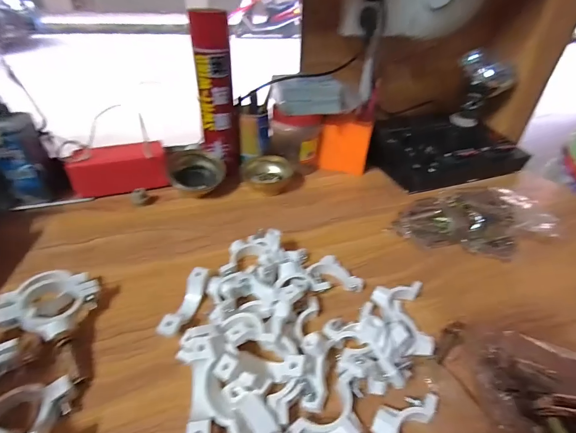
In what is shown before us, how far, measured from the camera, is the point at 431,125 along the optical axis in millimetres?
815

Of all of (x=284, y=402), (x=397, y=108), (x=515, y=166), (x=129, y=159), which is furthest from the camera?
(x=397, y=108)

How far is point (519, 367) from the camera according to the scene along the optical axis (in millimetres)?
297

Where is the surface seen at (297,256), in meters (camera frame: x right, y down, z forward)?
(0.013, 0.054, 0.420)

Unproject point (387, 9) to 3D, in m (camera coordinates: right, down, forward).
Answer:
(0.157, -0.327, 0.492)

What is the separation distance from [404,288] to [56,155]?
1.922 feet

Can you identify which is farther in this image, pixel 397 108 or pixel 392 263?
pixel 397 108

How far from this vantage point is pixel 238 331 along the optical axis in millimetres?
315

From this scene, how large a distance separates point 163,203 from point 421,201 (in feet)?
1.454

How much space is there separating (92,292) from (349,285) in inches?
12.14

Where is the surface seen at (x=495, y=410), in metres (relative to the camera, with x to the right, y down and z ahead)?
(0.194, 0.181, 0.290)

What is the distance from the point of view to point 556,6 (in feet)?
1.908

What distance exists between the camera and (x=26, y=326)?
32.8 cm

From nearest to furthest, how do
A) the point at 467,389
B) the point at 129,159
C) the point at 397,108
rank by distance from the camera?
the point at 467,389
the point at 129,159
the point at 397,108

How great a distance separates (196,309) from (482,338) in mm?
317

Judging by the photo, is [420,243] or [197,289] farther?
[420,243]

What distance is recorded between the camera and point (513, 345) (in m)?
0.306

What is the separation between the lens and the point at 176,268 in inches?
17.37

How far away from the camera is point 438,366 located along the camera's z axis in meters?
0.326

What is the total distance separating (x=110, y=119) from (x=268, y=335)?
48.2 centimetres

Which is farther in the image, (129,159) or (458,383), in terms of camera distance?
(129,159)

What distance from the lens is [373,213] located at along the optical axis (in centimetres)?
52.2

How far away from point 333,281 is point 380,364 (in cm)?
13.4
